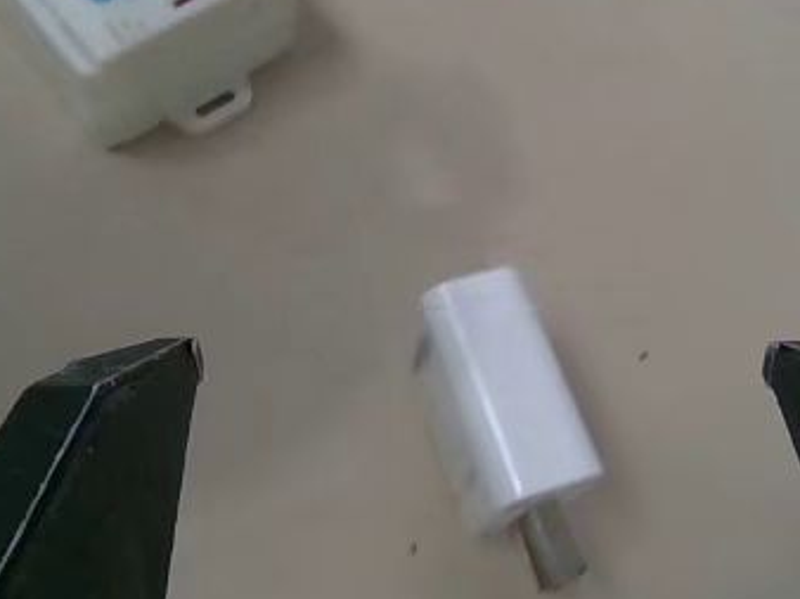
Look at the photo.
Query: depth of the charger
[A] 0.09 m [B] 0.18 m [C] 0.04 m
Result: [B] 0.18 m
Query: how long is the charger
[A] 0.03 m [B] 0.02 m [C] 0.06 m
Result: [C] 0.06 m
